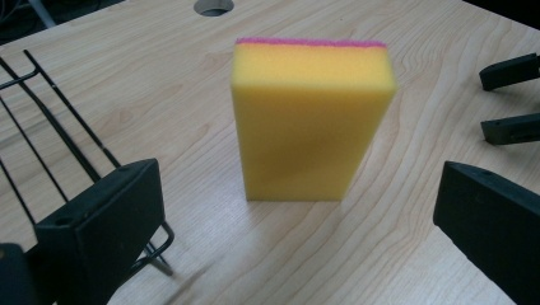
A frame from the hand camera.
breadth of the sponge seen at (313,85): 6.6 centimeters.
the sponge seen at (313,85) distance to camera: 11.2 centimeters.
